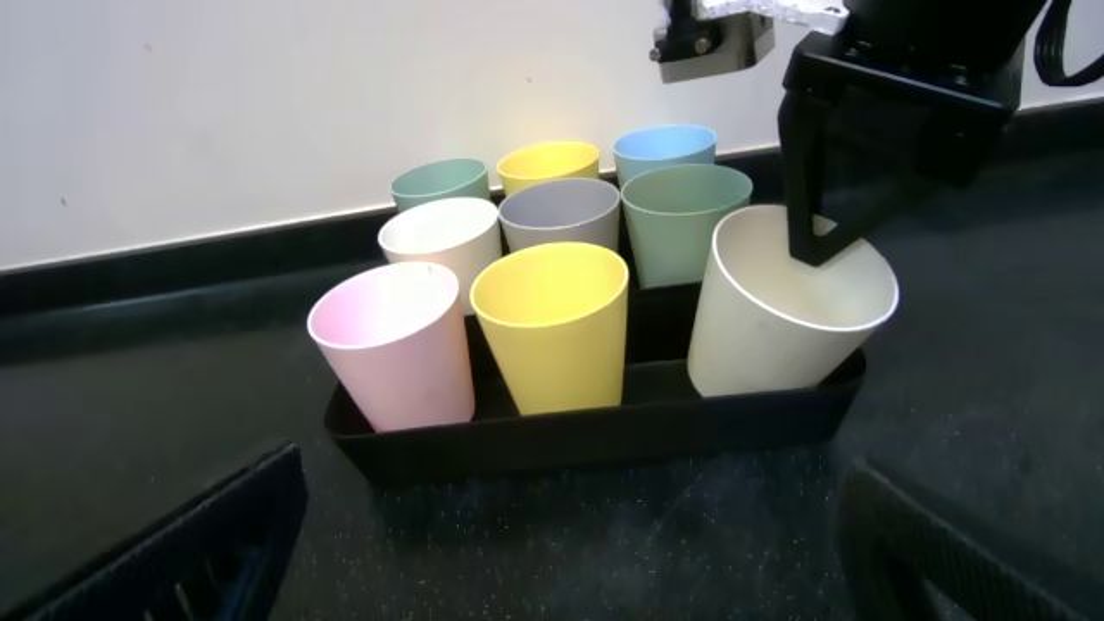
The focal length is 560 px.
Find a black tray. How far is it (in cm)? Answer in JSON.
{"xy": [668, 423], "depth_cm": 26.9}
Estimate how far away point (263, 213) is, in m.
0.518
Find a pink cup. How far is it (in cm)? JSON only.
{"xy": [385, 321], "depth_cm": 31.8}
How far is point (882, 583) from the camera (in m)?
0.077
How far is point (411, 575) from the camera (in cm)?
25.2
